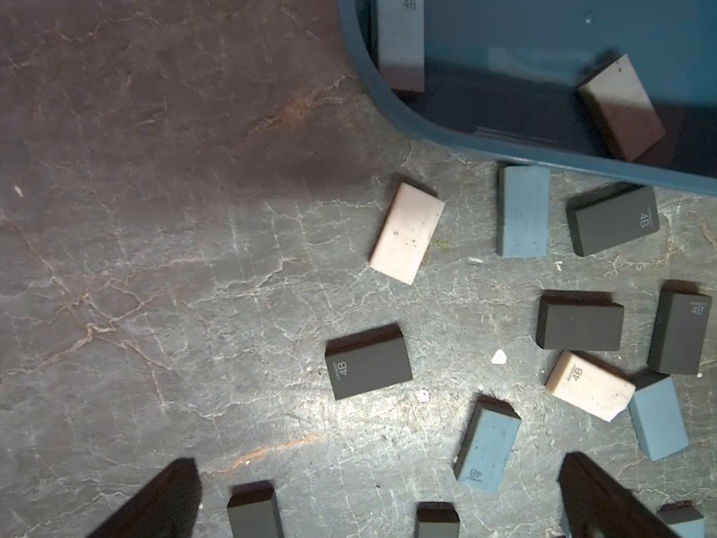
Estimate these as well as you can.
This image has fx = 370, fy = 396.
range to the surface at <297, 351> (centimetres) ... 20.8
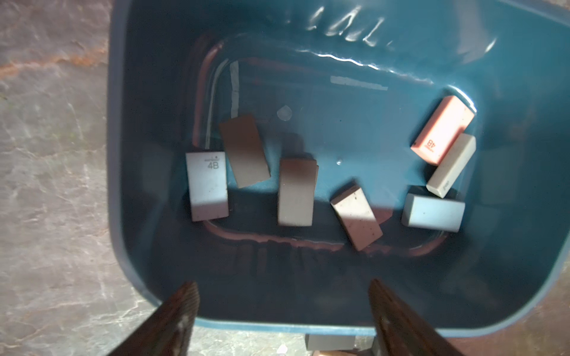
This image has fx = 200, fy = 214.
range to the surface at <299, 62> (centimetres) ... 13.7
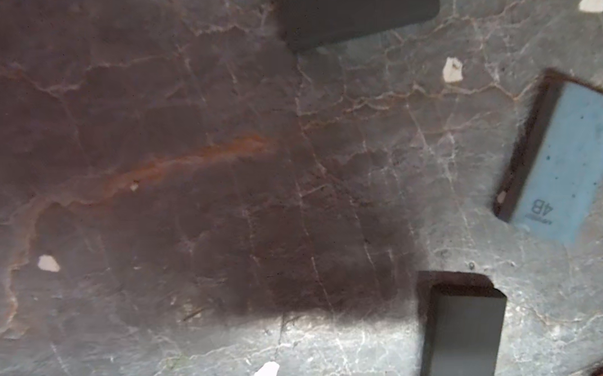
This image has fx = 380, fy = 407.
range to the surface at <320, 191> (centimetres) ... 12.6
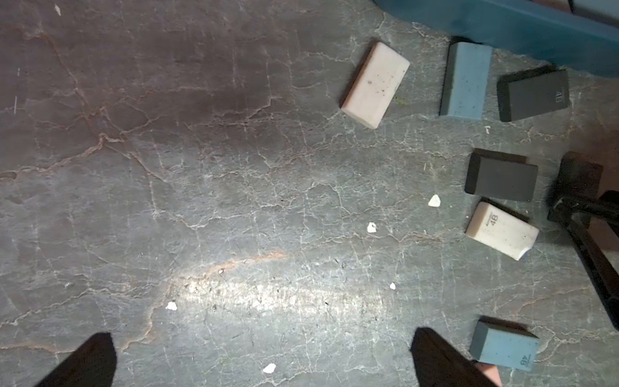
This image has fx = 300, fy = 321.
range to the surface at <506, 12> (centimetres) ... 15.2
